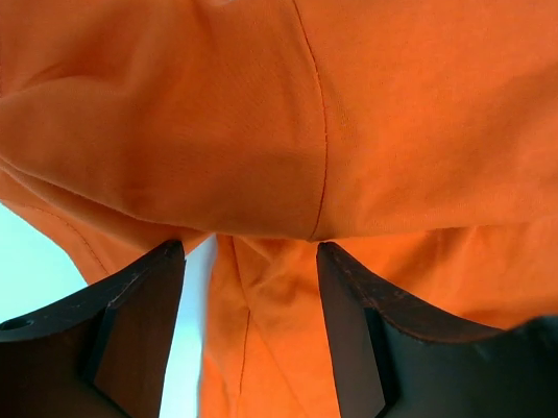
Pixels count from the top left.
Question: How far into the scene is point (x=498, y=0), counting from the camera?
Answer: about 13.3 cm

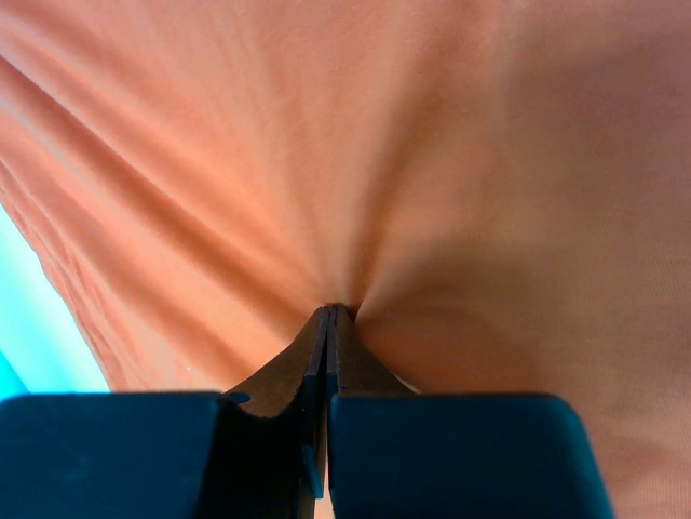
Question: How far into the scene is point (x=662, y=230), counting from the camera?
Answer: about 8.3 cm

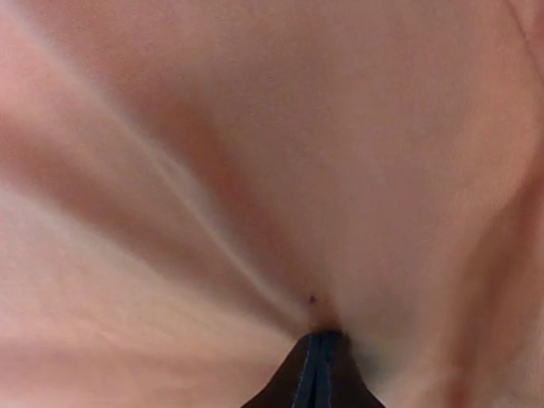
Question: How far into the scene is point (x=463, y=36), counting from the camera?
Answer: about 9.8 cm

